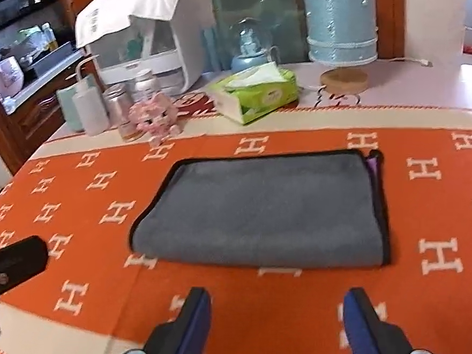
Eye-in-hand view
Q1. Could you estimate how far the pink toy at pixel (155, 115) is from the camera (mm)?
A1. Roughly 542 millimeters.

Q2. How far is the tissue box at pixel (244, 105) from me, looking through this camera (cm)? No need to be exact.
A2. Roughly 54 centimeters.

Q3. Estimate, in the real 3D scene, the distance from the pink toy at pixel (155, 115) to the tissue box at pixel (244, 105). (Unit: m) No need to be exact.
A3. Roughly 0.16 meters.

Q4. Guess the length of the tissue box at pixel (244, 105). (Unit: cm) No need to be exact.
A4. Roughly 16 centimeters.

